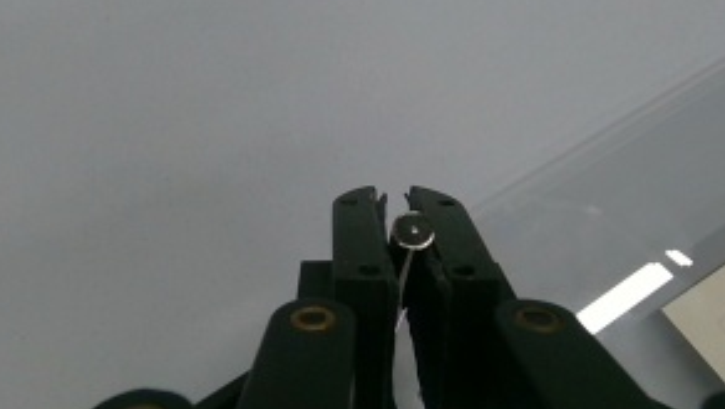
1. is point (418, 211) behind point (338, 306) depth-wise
Yes
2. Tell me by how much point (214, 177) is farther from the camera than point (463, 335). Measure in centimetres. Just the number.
6.6
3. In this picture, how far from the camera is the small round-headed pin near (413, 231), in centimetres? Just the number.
9.2
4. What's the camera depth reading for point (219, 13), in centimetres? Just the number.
16.4
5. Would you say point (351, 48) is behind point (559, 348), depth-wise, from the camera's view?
Yes
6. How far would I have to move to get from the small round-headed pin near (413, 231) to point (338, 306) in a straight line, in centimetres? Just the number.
2.3
